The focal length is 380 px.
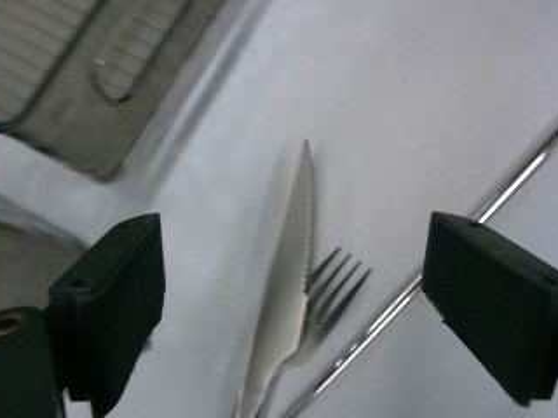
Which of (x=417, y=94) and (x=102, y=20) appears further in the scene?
(x=417, y=94)

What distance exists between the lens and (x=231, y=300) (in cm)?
18.6

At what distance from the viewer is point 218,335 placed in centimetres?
18.2

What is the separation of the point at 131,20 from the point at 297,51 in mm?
93

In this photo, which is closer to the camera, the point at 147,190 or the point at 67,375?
the point at 67,375

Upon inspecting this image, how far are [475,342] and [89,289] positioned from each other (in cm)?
7.9

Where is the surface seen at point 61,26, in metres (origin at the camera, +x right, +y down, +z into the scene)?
(-0.076, -0.064, 0.129)

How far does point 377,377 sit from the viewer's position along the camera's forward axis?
0.178 m

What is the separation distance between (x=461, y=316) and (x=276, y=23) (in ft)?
0.609

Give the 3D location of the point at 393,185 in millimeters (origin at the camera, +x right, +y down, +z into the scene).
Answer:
(58, -12, 194)

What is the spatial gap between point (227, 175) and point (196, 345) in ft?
0.284

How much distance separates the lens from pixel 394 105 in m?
0.202

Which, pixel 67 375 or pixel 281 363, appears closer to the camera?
pixel 67 375

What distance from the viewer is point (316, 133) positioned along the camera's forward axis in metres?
0.200

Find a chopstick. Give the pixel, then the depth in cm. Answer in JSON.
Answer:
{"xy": [520, 180], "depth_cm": 19.3}

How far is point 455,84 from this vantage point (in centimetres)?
20.4

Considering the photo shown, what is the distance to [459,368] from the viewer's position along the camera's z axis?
0.583ft

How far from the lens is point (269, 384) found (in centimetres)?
17.8
